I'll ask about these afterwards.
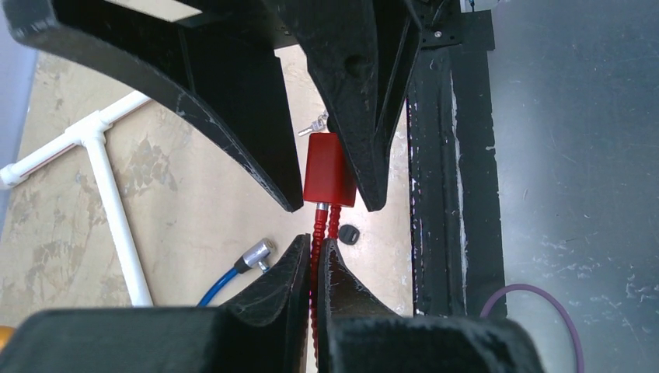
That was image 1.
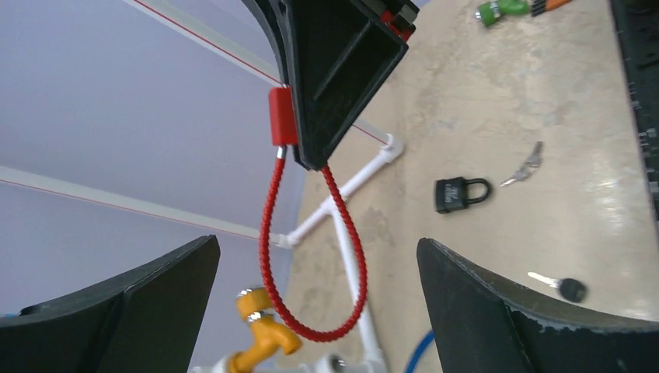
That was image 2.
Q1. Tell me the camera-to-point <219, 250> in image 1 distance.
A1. 19.6 inches.

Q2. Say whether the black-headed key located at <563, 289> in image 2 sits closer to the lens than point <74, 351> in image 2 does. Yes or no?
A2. No.

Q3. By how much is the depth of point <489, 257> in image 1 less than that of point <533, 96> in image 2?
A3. 3.7 inches.

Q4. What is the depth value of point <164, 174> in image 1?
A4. 21.3 inches.

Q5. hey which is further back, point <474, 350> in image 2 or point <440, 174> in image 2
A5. Point <440, 174> in image 2.

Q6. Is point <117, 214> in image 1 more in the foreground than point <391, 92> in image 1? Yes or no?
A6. No.

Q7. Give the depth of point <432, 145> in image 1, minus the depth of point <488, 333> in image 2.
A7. 15.1 inches.

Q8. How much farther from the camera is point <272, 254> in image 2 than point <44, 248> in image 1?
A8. 11.8 inches.

